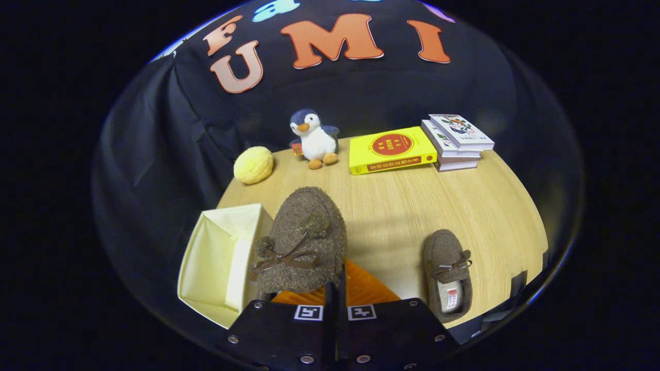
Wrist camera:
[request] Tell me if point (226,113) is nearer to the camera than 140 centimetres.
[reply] Yes.
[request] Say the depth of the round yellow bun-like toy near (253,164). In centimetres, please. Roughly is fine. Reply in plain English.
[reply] The round yellow bun-like toy near (253,164) sits 56 centimetres from the camera.
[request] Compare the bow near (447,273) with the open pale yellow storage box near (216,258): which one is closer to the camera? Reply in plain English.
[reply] When the bow near (447,273) and the open pale yellow storage box near (216,258) are compared by distance to the camera, the closer is the bow.
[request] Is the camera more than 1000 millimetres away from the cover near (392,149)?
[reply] No.
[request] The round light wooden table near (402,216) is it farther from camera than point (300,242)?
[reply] Yes.
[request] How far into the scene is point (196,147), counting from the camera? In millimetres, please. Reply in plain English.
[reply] Point (196,147) sits 749 millimetres from the camera.
